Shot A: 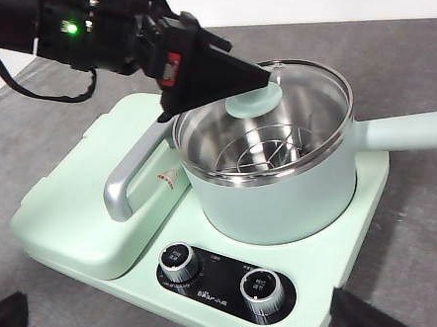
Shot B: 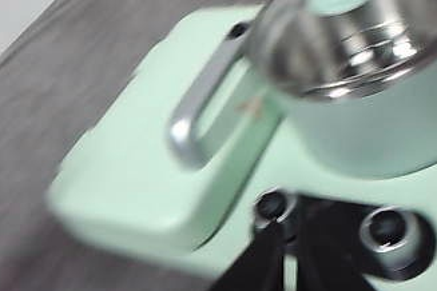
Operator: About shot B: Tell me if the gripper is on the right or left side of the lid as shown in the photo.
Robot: Left
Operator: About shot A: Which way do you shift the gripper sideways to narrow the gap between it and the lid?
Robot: Right
